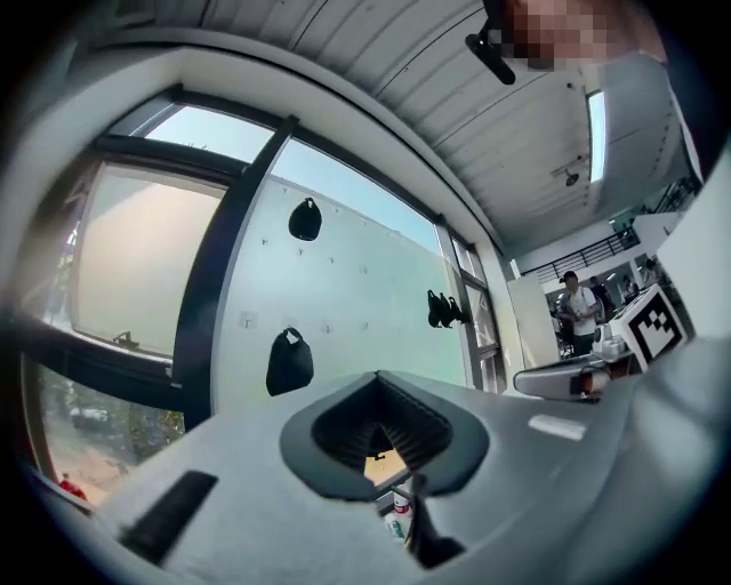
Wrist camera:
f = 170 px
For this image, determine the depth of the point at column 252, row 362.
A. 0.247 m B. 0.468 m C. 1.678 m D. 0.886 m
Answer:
B. 0.468 m
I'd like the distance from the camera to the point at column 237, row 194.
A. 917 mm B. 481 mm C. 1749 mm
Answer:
B. 481 mm
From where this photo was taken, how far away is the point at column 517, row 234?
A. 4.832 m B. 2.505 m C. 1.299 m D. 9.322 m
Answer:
B. 2.505 m
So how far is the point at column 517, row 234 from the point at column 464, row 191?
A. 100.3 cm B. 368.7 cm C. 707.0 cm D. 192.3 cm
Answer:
D. 192.3 cm
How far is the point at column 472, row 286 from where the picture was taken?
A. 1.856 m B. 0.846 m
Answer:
A. 1.856 m
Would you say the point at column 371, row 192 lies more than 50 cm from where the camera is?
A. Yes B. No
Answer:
A. Yes
